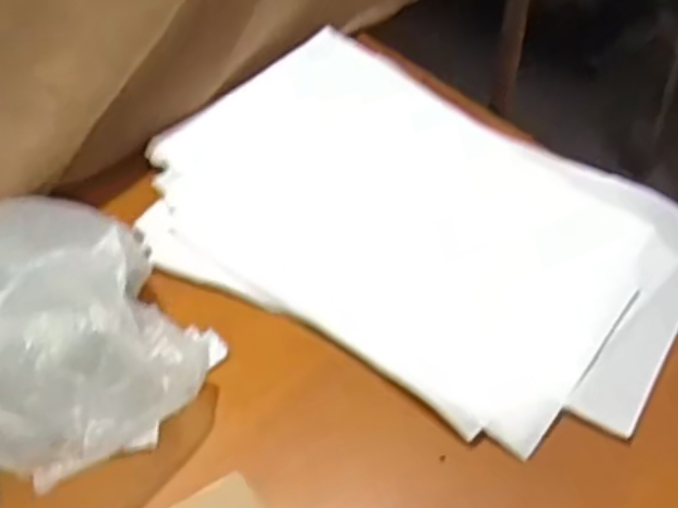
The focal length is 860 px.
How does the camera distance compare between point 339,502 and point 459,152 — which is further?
point 459,152

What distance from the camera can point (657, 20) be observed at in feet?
4.953

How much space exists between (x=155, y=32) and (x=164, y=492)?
0.356 m

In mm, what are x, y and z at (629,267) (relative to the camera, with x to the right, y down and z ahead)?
(236, 11, 685)

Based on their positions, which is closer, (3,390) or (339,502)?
(3,390)

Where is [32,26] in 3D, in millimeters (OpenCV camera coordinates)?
(-219, -164, 642)

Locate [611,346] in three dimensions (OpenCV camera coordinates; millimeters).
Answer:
(202, 69, 627)

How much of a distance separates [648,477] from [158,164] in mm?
461

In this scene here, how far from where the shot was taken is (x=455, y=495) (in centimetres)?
57.8

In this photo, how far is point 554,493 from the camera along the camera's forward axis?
0.579 meters

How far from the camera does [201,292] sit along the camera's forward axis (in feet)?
2.275

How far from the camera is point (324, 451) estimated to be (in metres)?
0.600

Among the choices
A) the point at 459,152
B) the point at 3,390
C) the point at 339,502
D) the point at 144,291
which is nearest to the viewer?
the point at 3,390

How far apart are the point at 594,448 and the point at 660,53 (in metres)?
1.078

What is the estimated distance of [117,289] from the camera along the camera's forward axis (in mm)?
559

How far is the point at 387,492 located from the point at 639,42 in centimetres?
126.5

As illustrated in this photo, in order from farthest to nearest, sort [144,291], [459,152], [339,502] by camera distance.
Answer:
[459,152] → [144,291] → [339,502]

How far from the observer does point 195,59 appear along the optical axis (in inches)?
29.08

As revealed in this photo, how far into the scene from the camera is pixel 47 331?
1.778 ft

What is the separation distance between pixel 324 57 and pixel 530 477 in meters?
0.454

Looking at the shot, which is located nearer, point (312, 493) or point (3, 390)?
point (3, 390)

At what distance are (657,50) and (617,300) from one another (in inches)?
38.53

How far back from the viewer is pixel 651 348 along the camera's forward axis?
2.056ft
